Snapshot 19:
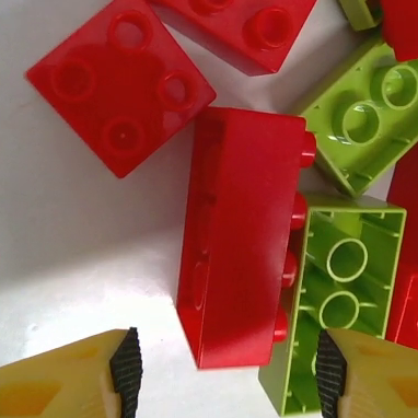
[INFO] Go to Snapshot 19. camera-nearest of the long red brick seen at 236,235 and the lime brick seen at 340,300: The long red brick.
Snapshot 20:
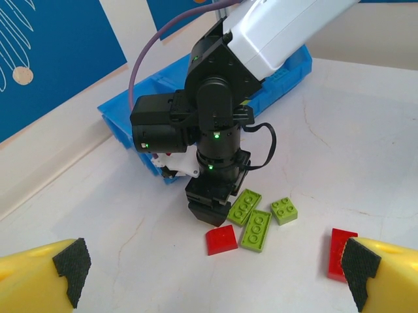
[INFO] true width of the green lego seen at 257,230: 3.2 cm.
